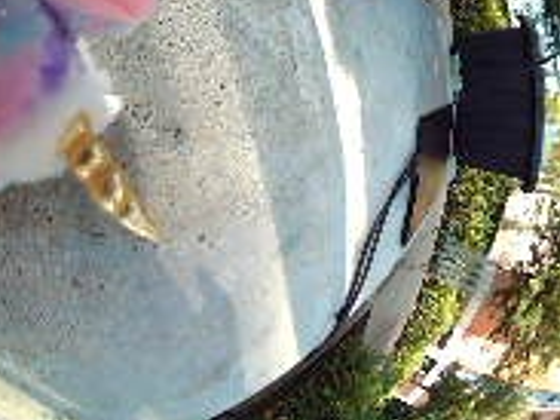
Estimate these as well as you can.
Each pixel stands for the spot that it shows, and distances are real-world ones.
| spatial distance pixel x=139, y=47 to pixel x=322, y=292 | 27.6 cm. |
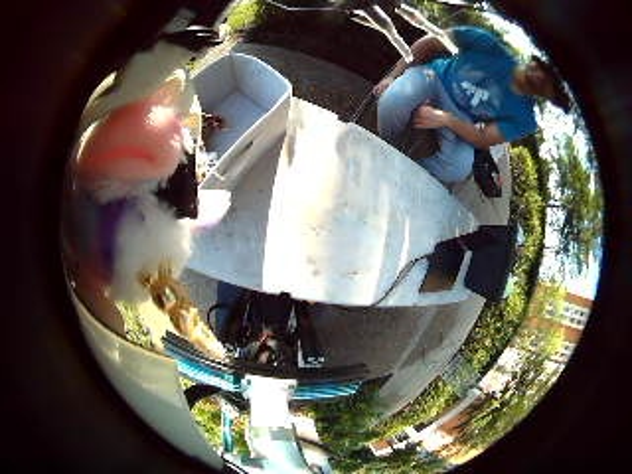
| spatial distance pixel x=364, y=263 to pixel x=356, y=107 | 114.1 cm. |
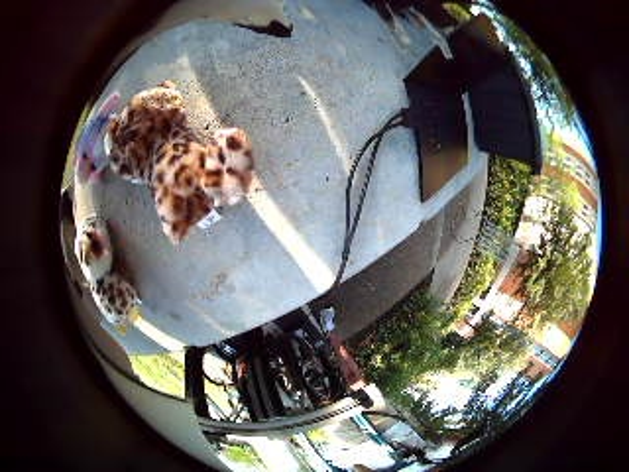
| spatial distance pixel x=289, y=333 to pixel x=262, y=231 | 52.9 cm. |
